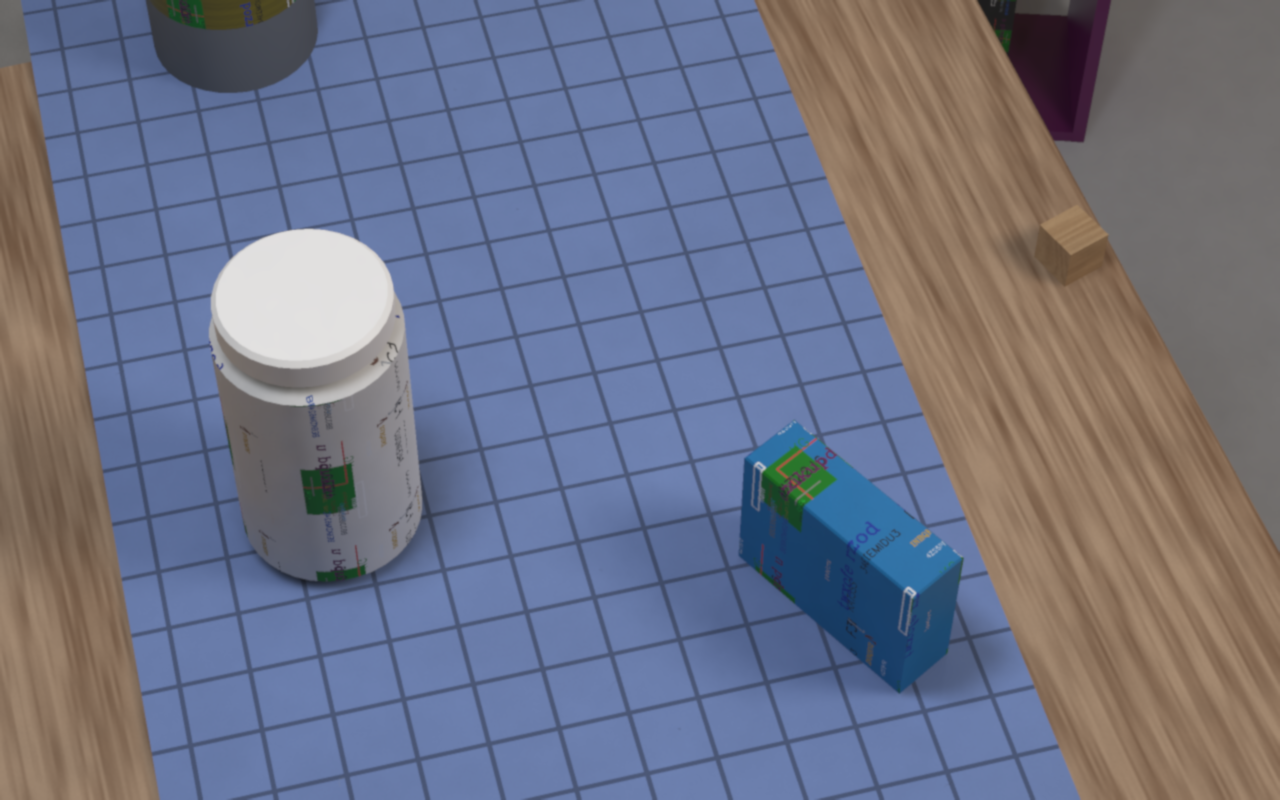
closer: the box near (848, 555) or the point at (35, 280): The box near (848, 555).
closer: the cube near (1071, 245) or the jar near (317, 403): The jar.
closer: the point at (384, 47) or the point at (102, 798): The point at (102, 798).
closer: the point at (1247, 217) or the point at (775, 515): The point at (775, 515).
